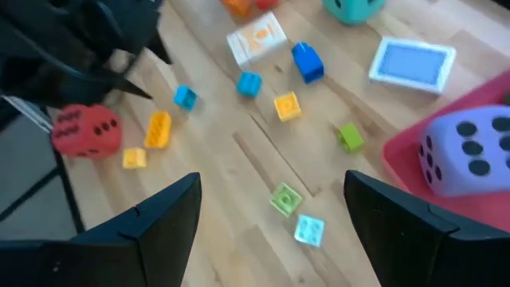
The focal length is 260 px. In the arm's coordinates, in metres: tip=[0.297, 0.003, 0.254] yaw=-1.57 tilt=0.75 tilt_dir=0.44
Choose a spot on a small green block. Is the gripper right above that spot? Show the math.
Small green block: pixel (288, 199)
Where the gripper would land: (336, 211)
Offset right in the image ~ -0.059 m
Offset up in the image ~ 0.016 m
Image right, in the arm's axes = (cos(yaw), sin(yaw)) = (cos(-1.57), sin(-1.57)) = (0.001, -1.000)
Image up, in the arm's axes = (-sin(yaw), cos(yaw)) = (1.000, 0.001)
Move = offset right * image right + offset up * image up = -0.059 * (0.001, -1.000) + 0.016 * (1.000, 0.001) = (0.016, 0.059) m
Target = tip + move = (0.297, 0.003) + (0.016, 0.059) = (0.313, 0.062) m
Distance to move = sqrt(0.016**2 + 0.059**2) = 0.061 m
Lined up (within 0.02 m)? 0.061 >= 0.02, so no
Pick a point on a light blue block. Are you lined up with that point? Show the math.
Light blue block: pixel (307, 235)
Where the gripper would land: (336, 211)
Offset right in the image ~ -0.036 m
Offset up in the image ~ -0.029 m
Image right, in the arm's axes = (cos(yaw), sin(yaw)) = (cos(-1.57), sin(-1.57)) = (0.001, -1.000)
Image up, in the arm's axes = (-sin(yaw), cos(yaw)) = (1.000, 0.001)
Move = offset right * image right + offset up * image up = -0.036 * (0.001, -1.000) + (-0.029) * (1.000, 0.001) = (-0.029, 0.036) m
Target = tip + move = (0.297, 0.003) + (-0.029, 0.036) = (0.268, 0.039) m
Distance to move = sqrt((-0.029)**2 + 0.036**2) = 0.046 m
Lined up (within 0.02 m)? 0.046 >= 0.02, so no
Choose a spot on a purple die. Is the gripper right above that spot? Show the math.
Purple die: pixel (464, 140)
Where the gripper would land: (336, 211)
Offset right in the image ~ 0.132 m
Offset up in the image ~ 0.061 m
Image right, in the arm's axes = (cos(yaw), sin(yaw)) = (cos(-1.57), sin(-1.57)) = (0.001, -1.000)
Image up, in the arm's axes = (-sin(yaw), cos(yaw)) = (1.000, 0.001)
Move = offset right * image right + offset up * image up = 0.132 * (0.001, -1.000) + 0.061 * (1.000, 0.001) = (0.061, -0.132) m
Target = tip + move = (0.297, 0.003) + (0.061, -0.132) = (0.358, -0.129) m
Distance to move = sqrt(0.061**2 + (-0.132)**2) = 0.145 m
Lined up (within 0.02 m)? 0.145 >= 0.02, so no
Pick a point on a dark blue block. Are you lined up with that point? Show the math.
Dark blue block: pixel (307, 60)
Where the gripper would land: (336, 211)
Offset right in the image ~ -0.019 m
Offset up in the image ~ 0.216 m
Image right, in the arm's axes = (cos(yaw), sin(yaw)) = (cos(-1.57), sin(-1.57)) = (0.001, -1.000)
Image up, in the arm's axes = (-sin(yaw), cos(yaw)) = (1.000, 0.001)
Move = offset right * image right + offset up * image up = -0.019 * (0.001, -1.000) + 0.216 * (1.000, 0.001) = (0.216, 0.019) m
Target = tip + move = (0.297, 0.003) + (0.216, 0.019) = (0.513, 0.022) m
Distance to move = sqrt(0.216**2 + 0.019**2) = 0.217 m
Lined up (within 0.02 m)? 0.217 >= 0.02, so no
